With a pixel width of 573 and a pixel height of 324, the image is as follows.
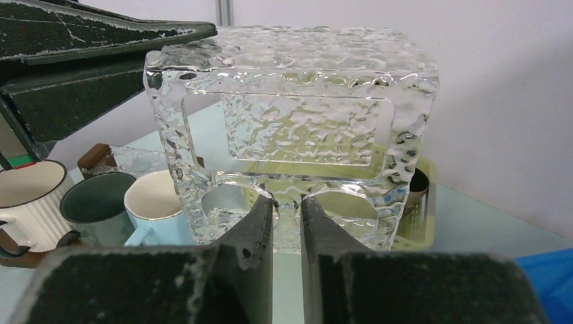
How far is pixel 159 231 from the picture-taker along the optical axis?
1.056 ft

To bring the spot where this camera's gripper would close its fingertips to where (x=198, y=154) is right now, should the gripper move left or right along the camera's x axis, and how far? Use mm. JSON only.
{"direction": "left", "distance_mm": 36}

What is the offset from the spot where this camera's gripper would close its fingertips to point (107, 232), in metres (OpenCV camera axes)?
(-0.217, 0.066, 0.195)

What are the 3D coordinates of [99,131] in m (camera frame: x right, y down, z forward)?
(-0.406, -0.067, 0.618)

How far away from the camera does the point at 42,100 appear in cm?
10.9

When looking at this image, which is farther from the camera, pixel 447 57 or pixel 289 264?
pixel 447 57

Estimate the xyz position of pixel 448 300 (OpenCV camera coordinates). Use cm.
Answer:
(1.7, 1.5, 3.1)

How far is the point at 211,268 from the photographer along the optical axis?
3.7 cm

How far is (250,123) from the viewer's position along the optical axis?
0.354 feet

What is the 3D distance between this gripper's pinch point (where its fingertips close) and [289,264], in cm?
31.4

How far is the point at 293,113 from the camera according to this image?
0.340 ft

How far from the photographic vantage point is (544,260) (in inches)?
13.59

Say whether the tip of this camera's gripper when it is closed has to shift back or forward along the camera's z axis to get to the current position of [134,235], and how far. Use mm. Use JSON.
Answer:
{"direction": "forward", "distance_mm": 156}

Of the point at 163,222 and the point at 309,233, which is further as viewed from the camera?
the point at 163,222

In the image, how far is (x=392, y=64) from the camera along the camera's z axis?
10.0cm

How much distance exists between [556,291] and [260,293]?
0.541 m

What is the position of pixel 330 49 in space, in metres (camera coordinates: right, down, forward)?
(0.016, -0.044, 0.113)

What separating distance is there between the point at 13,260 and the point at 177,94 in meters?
0.442

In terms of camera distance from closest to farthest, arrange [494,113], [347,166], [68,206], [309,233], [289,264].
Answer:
[309,233], [347,166], [68,206], [289,264], [494,113]

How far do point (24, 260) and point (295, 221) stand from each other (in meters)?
0.439

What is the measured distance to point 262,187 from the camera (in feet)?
0.407

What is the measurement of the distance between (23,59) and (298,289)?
38.5cm

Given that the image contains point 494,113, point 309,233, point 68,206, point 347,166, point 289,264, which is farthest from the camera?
point 494,113

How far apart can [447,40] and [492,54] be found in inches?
2.87

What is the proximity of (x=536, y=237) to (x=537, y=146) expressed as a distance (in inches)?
6.44

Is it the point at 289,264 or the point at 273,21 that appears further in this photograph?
the point at 273,21

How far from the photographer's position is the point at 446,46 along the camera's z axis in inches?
19.66
